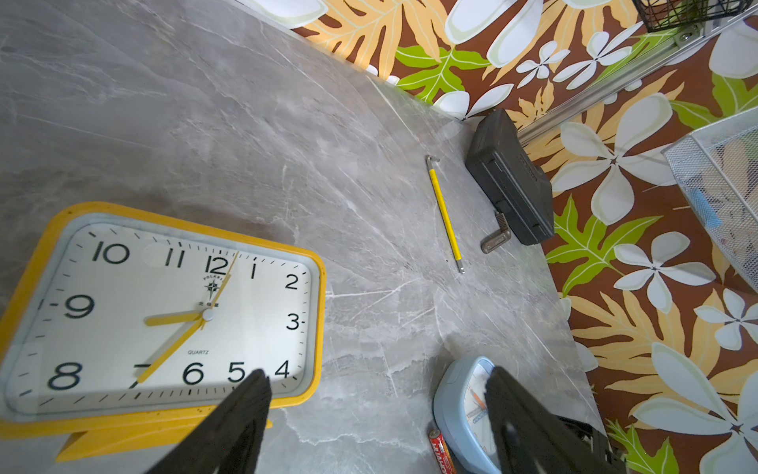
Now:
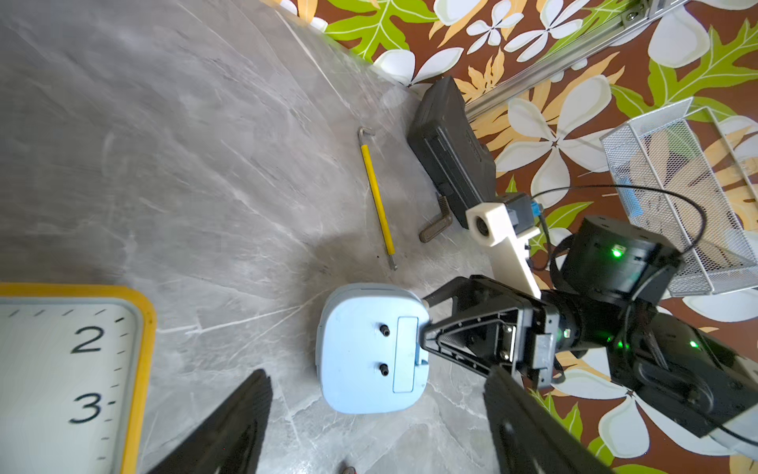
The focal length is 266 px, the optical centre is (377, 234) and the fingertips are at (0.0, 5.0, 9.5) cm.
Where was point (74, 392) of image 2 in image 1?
[287, 311]
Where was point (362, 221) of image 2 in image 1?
[433, 231]
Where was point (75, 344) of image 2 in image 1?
[286, 283]
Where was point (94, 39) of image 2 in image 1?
[276, 109]
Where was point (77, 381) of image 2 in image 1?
[288, 305]
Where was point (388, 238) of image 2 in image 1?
[455, 246]
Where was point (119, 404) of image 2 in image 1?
[306, 324]
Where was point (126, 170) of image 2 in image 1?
[293, 187]
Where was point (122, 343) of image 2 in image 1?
[306, 287]
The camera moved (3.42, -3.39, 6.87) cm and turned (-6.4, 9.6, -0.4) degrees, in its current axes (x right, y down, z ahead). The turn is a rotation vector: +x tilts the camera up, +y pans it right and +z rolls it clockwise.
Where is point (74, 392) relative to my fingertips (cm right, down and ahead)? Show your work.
Match in image 1: (287, 311)
Lens distortion: small
Without the rotation = (287, 311) rotated by (6.4, -9.6, 0.4) degrees = (237, 283)
Disparity in x = 237 - 74 = 163 px
Pixels from centre = 237 - 377 = -140 px
Depth = (focal length · move right - pixels from centre · move ahead) / disparity = (266 · 3.42 - (-140) · 6.87) / 163 = (909.72 - (-961.8)) / 163 = 1871.52 / 163 = 11.5 cm
Right of the camera ≈ -13.2 cm
Down from the camera ≈ 6.4 cm
Offset = (right, down, depth) - fingertips = (-13.2, 6.4, 11.5) - (0.0, 5.0, 9.5) = (-13.2, 1.4, 2.0) cm
Would closing now pinch that exact spot? no
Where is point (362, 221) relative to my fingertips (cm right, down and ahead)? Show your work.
Match in image 1: (433, 231)
Lens distortion: small
Without the rotation = (433, 231) rotated by (6.4, -9.6, 0.4) degrees = (388, 202)
Disparity in x = 388 - 362 = 26 px
Pixels from centre = 388 - 377 = 11 px
Depth = (focal length · move right - pixels from centre · move ahead) / disparity = (266 · 3.42 - 11 · 6.87) / 26 = (909.72 - 75.57) / 26 = 834.15 / 26 = 32.1 cm
Right of the camera = (x - centre x) · depth / focal length = (362 - 377) · 32.1 / 266 = -1.8 cm
Down from the camera = (y - centre y) · depth / focal length = (221 - 234) · 32.1 / 266 = -1.6 cm
Offset = (right, down, depth) - fingertips = (-1.8, -1.6, 32.1) - (0.0, 5.0, 9.5) = (-1.8, -6.6, 22.6) cm
Would closing now pinch that exact spot? no
